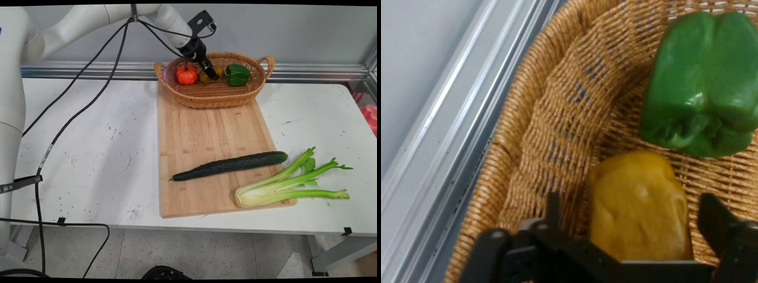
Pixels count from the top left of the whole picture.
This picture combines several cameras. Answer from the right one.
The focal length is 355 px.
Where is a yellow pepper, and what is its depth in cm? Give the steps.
Location: (637, 204)
Opposite edges: (589, 207), (687, 204)
Apparent size = sqrt((687 - 589)^2 + (207 - 204)^2) = 98 px
True size: about 5.0 cm
Distance = focal length * true size / apparent size = 355 * 5.0 / 98 = 18.1 cm
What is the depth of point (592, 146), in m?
0.251
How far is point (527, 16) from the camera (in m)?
0.387
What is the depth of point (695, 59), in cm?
19.7
